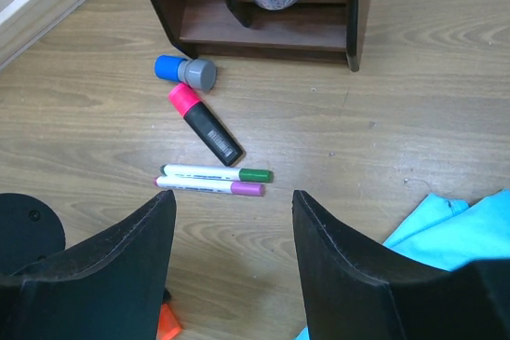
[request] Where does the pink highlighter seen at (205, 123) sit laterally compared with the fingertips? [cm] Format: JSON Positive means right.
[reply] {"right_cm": -3.7}
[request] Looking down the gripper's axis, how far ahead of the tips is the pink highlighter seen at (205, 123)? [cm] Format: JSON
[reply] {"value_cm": 19.0}
